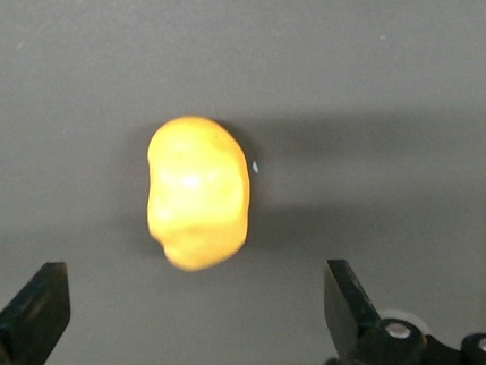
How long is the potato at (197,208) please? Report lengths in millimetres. roughly 93mm
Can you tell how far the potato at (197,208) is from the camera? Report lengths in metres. roughly 0.253m
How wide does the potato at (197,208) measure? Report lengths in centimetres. roughly 6.1cm
